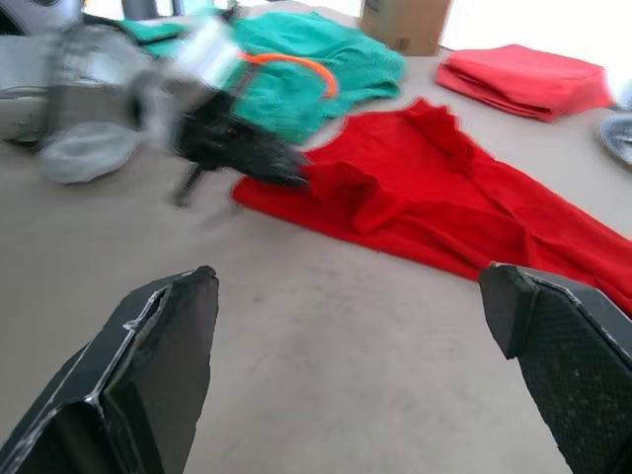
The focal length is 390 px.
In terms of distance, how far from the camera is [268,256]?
0.277 meters

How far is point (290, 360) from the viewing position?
0.219 metres

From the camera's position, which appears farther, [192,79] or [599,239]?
[599,239]

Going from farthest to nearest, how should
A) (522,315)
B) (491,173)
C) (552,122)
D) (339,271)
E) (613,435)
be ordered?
(552,122)
(491,173)
(339,271)
(522,315)
(613,435)

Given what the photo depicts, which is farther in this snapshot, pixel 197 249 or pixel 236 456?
pixel 197 249

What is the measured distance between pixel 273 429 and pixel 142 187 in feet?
0.745

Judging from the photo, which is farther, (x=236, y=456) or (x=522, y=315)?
(x=236, y=456)

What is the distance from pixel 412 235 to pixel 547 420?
0.225 m

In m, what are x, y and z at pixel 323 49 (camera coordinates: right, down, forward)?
(0.010, -0.254, 0.527)

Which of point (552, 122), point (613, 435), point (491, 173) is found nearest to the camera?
point (613, 435)

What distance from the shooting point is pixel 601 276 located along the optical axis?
0.918ft

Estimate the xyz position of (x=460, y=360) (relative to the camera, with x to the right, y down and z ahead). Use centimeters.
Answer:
(8.5, 7.4, 22.6)

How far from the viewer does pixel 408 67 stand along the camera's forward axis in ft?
1.908

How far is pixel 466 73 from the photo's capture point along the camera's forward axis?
1.829 ft

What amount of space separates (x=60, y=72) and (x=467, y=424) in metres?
0.332

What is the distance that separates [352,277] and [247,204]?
0.107 m

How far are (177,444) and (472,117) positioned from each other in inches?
19.49

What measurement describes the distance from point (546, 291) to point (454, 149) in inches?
13.50

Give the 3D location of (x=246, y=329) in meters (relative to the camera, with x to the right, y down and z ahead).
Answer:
(-0.042, 0.057, 0.232)

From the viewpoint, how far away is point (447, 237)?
290mm

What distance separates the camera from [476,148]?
1.295 feet

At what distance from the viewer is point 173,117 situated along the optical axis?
0.249 metres

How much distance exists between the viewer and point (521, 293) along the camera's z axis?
3.13 inches
